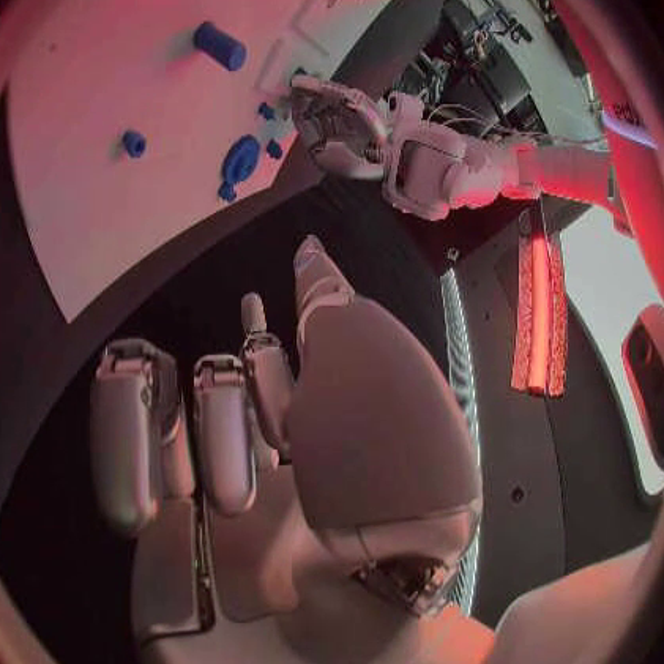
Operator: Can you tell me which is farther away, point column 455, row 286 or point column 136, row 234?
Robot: Point column 455, row 286
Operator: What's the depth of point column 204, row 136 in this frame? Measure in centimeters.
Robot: About 15.1 cm
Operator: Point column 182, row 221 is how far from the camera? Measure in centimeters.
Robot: About 21.3 cm
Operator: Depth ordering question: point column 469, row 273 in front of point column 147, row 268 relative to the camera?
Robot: Nope
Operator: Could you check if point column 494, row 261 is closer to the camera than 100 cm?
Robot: Nope
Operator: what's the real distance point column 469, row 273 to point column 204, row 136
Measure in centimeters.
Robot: About 271.6 cm
